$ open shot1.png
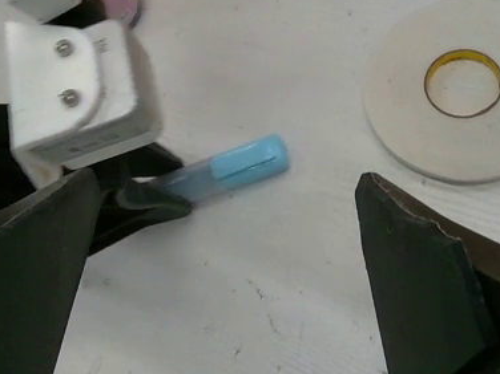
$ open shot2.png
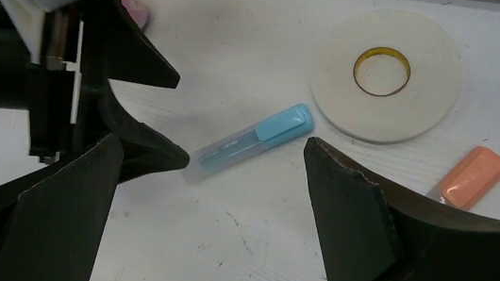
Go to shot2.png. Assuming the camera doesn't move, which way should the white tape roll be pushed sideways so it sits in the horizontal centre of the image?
left

